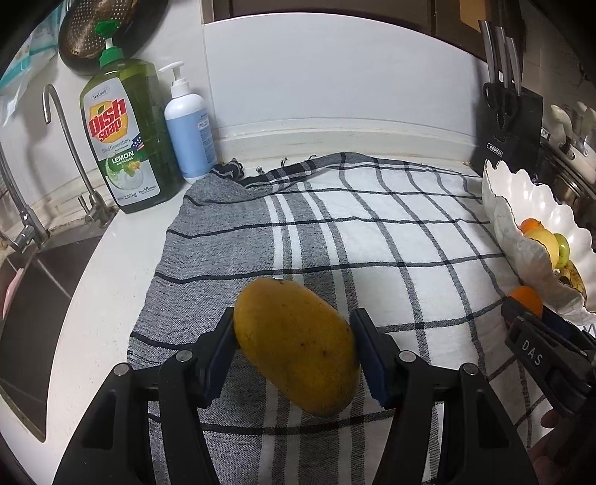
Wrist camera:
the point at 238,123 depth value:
32.3 centimeters
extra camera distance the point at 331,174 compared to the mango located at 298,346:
22.2 centimeters
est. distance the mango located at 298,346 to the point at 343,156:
29.0 centimeters
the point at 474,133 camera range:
34.2 centimeters
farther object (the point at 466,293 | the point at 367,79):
the point at 367,79
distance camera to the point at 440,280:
18.2 centimeters
